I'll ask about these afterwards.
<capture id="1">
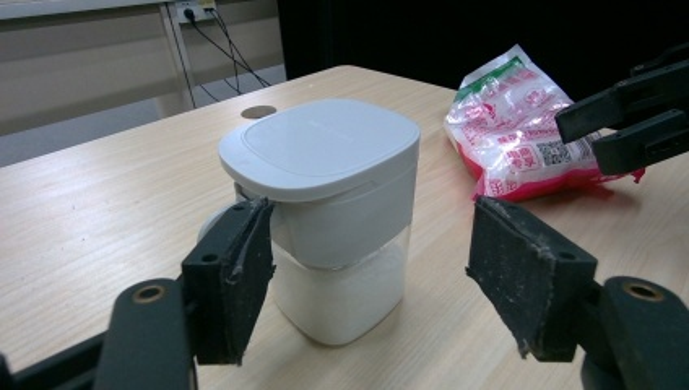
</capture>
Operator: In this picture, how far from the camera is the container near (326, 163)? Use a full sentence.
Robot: In this image, the depth of the container near (326, 163) is roughly 5.7 in.
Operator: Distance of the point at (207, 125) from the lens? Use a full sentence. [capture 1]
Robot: From where the picture was taken, the point at (207, 125) is about 18.0 in away.
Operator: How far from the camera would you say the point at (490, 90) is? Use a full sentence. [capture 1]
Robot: In camera coordinates, the point at (490, 90) has a depth of 15.4 in.
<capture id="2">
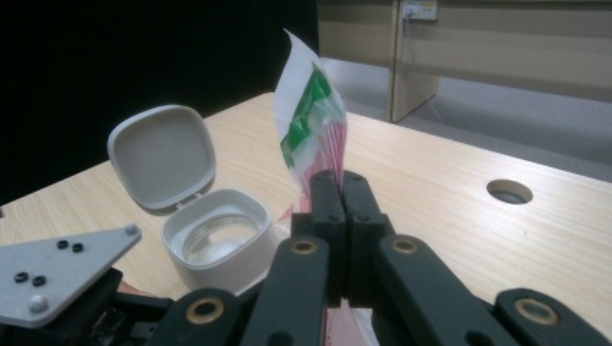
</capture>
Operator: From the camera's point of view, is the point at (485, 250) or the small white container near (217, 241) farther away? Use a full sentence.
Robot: Of the small white container near (217, 241) and the point at (485, 250), the one sitting further away is the point at (485, 250).
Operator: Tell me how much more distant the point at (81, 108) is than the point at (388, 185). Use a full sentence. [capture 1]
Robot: Relative to the camera, the point at (81, 108) is deeper than the point at (388, 185) by 48.2 in.
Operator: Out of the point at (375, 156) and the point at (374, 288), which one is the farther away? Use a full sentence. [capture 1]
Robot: Of the two, the point at (375, 156) and the point at (374, 288), the farther is the point at (374, 288).
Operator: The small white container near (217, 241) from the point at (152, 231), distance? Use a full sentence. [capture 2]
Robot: The direct distance between the small white container near (217, 241) and the point at (152, 231) works out to 6.6 in.
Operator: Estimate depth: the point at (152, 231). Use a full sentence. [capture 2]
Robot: The z-distance from the camera to the point at (152, 231) is 15.3 in.
